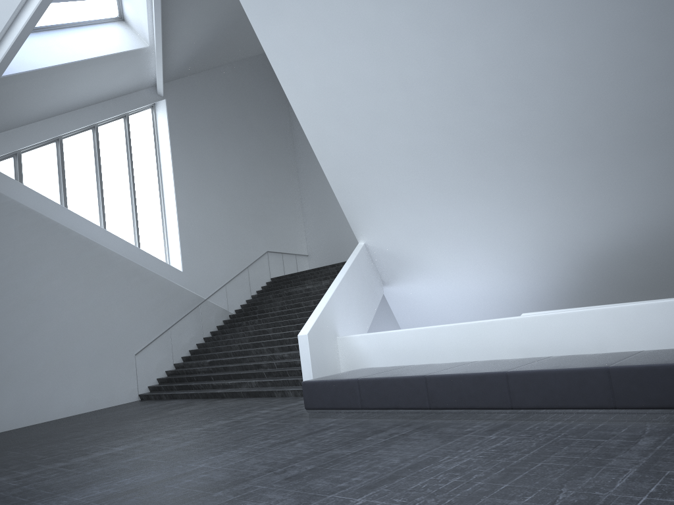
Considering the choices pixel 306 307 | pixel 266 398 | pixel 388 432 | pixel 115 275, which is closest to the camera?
pixel 388 432

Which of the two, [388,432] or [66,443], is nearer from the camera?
[388,432]

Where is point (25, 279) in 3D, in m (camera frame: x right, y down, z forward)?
(-7.39, 0.65, 13.87)

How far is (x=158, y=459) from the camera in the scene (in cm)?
726

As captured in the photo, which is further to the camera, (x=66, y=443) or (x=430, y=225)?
(x=430, y=225)

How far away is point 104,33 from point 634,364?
14.9 m

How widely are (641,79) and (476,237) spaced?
6.12m

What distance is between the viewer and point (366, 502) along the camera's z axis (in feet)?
14.6

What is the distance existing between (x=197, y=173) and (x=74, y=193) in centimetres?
488

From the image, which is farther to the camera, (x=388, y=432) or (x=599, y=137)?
(x=599, y=137)

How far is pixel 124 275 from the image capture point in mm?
16641

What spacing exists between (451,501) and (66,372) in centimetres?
1273

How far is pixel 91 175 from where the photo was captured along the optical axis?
668 inches

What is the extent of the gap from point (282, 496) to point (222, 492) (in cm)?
71

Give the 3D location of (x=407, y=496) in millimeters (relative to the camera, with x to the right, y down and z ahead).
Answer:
(540, 1866, 4454)

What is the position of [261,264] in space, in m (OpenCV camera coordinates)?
(-2.98, 0.46, 23.08)

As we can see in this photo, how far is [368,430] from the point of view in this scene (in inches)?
290

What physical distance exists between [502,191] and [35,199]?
11.2 metres

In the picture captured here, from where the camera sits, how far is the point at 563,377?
6.39m

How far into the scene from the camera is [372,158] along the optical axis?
1413cm

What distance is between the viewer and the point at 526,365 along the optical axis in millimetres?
7149

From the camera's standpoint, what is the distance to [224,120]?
73.8 feet

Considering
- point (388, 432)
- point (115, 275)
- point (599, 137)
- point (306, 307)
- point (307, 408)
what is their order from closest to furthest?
point (388, 432) < point (307, 408) < point (599, 137) < point (115, 275) < point (306, 307)
